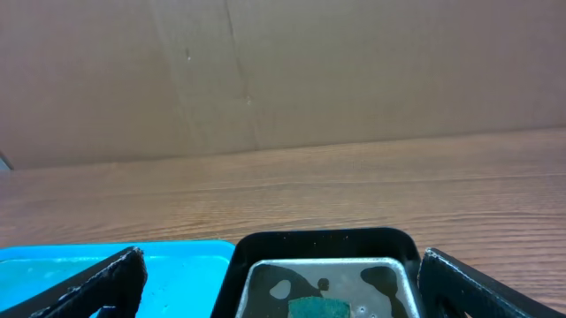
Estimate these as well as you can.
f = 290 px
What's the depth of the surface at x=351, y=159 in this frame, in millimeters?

559 millimeters

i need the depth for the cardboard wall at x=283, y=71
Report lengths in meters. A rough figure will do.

0.57 meters

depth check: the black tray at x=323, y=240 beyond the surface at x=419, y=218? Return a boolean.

False

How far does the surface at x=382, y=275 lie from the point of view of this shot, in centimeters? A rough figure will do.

30 centimeters

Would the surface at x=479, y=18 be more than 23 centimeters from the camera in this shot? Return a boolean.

True

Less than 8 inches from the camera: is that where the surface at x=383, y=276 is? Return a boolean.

False

